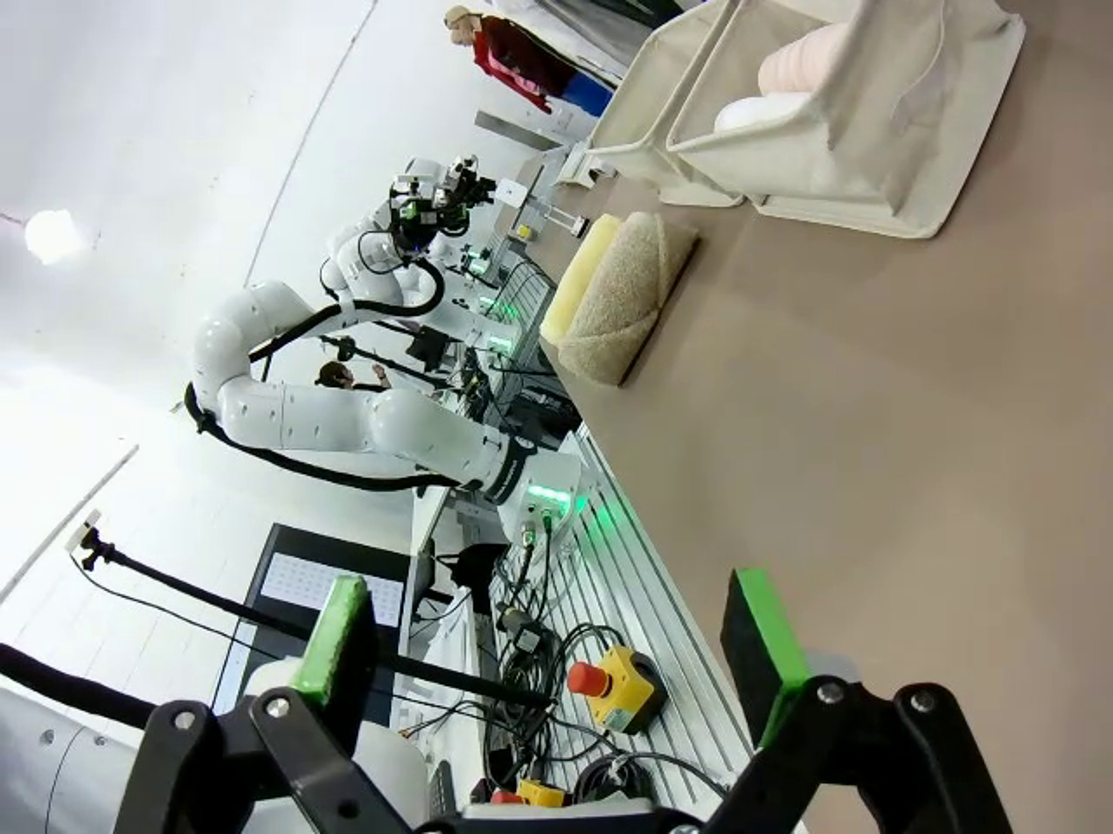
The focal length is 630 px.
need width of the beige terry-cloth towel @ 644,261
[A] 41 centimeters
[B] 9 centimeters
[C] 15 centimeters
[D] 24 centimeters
[B] 9 centimeters
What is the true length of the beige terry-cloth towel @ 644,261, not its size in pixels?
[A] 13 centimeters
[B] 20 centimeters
[B] 20 centimeters
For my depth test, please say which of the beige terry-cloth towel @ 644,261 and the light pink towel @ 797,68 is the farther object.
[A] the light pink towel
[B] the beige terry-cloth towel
[B] the beige terry-cloth towel
